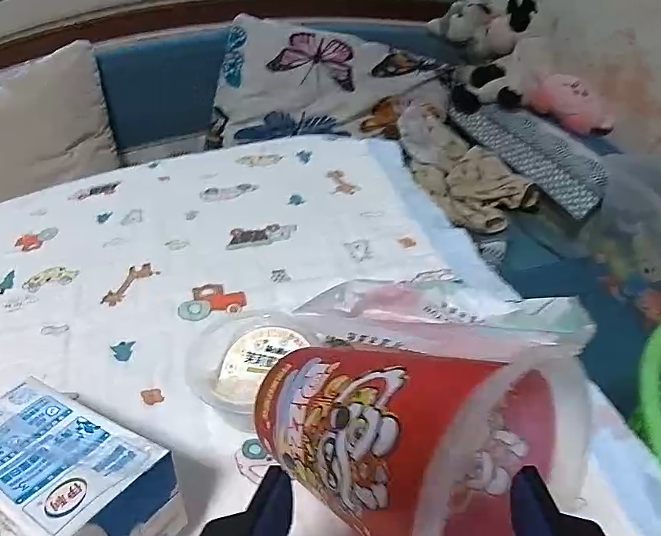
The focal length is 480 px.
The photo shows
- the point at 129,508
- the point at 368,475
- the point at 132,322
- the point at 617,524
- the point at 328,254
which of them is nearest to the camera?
the point at 368,475

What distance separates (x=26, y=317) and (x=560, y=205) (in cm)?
96.8

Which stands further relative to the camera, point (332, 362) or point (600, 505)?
point (600, 505)

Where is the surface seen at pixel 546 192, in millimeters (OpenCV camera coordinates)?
(467, -181, 989)

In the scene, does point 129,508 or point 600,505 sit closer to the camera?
point 129,508

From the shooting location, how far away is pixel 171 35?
1070 mm

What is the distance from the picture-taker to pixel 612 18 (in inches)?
37.30

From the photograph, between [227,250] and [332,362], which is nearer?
[332,362]

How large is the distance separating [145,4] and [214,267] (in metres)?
1.570

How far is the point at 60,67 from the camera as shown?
35.63 inches

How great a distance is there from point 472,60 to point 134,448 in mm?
1365

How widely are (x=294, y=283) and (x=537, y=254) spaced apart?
735 mm

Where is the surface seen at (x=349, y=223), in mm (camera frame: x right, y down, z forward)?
(15, -37, 397)

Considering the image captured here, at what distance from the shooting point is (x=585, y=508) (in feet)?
0.624

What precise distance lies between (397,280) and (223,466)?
178mm

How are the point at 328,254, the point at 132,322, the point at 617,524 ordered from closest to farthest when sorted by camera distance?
the point at 617,524 → the point at 132,322 → the point at 328,254

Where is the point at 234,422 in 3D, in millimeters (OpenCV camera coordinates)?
(-50, 77, 235)

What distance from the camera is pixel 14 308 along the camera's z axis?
1.013ft

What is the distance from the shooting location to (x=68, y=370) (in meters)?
0.262

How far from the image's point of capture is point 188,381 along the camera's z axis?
258mm

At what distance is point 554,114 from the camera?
1.068 metres

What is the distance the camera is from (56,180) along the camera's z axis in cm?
93.8

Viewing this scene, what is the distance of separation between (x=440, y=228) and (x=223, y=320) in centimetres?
19.6
